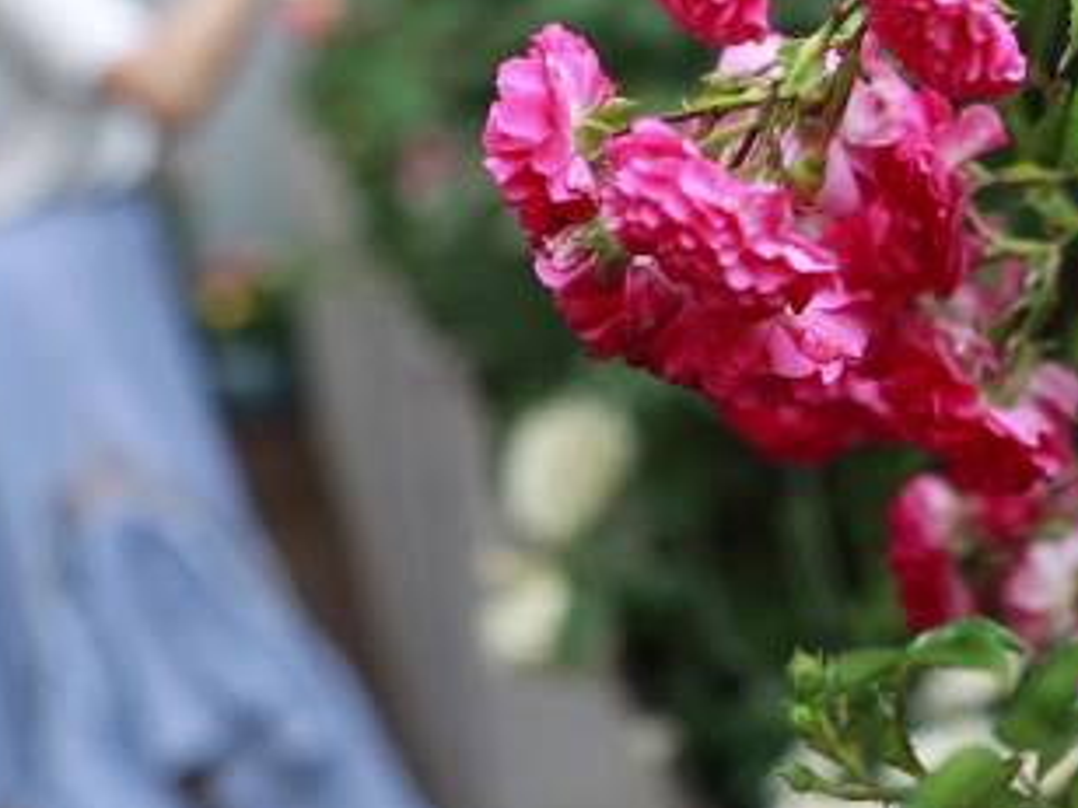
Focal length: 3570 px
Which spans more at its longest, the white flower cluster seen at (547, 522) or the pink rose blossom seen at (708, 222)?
The white flower cluster
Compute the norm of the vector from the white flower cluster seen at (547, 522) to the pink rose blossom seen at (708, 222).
107.9 cm
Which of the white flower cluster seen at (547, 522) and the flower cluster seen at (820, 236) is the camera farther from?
The white flower cluster
